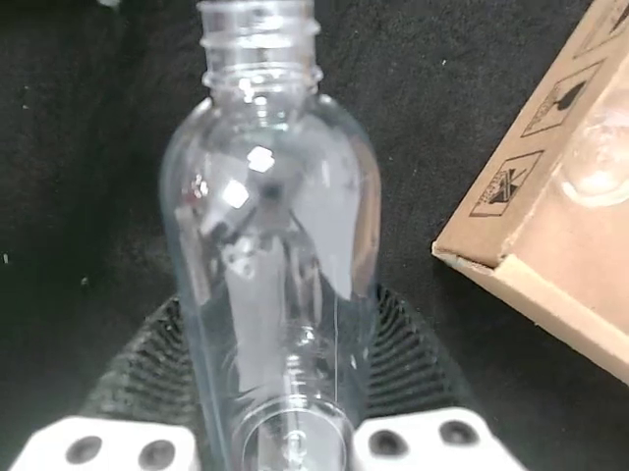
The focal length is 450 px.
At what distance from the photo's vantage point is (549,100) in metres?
0.139

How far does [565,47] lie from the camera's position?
0.504 feet

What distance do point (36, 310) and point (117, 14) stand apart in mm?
105

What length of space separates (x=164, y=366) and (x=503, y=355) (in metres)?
0.117

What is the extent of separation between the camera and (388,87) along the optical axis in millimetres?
154

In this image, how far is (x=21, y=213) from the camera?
0.154 m

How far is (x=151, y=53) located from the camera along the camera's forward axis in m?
0.150

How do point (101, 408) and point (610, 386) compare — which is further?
point (610, 386)

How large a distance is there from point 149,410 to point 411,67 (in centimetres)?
13.1

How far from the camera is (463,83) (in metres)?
0.154

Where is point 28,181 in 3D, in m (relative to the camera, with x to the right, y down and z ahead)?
(-0.096, -0.017, 0.153)

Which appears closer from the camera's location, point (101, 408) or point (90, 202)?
point (101, 408)

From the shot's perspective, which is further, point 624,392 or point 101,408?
point 624,392

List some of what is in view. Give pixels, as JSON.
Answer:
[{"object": "clear bottle", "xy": [270, 197]}]

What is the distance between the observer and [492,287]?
13.8 cm

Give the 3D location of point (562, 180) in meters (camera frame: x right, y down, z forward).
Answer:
(0.089, -0.017, 0.157)

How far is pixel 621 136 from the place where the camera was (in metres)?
0.157

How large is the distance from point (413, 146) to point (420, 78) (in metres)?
0.023
